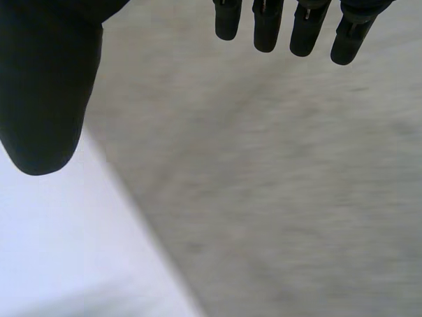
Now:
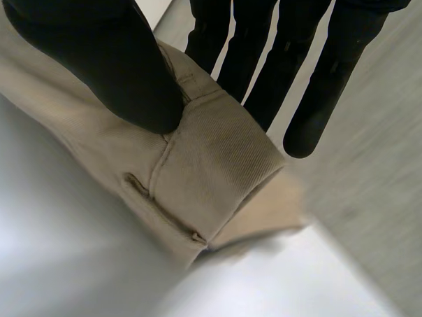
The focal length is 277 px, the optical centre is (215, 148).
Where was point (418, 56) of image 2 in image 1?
[258, 115]
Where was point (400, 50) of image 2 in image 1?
[246, 107]
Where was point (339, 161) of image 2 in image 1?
[190, 198]
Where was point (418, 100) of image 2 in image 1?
[255, 150]
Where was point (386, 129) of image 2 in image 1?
[230, 172]
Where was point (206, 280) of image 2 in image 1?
out of view
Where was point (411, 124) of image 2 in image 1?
[249, 170]
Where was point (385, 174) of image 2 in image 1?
[225, 212]
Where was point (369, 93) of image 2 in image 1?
[221, 139]
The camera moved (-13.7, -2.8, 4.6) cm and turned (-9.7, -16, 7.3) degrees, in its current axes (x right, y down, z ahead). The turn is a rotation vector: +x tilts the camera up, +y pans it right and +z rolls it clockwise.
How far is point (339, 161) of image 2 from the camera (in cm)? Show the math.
Same point in image 1: (190, 198)
Lens distortion: small
Corrected for the turn = (190, 198) rotated by (9.7, 16, -7.3) degrees = (271, 149)
Disparity in x = 271 - 339 = -68 px
Pixels from centre = 271 - 215 = 56 px
Depth = (focal length * move right - pixels from centre * move ahead) / disparity = (277 * (-13.7) - 56 * 4.6) / (-68) = (-3794.9 - 257.6) / (-68) = -4052.5 / (-68) = 59.6 cm
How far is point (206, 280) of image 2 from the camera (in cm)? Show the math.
Same point in image 1: out of view, so can't triangulate
Estimated depth: about 26.2 cm
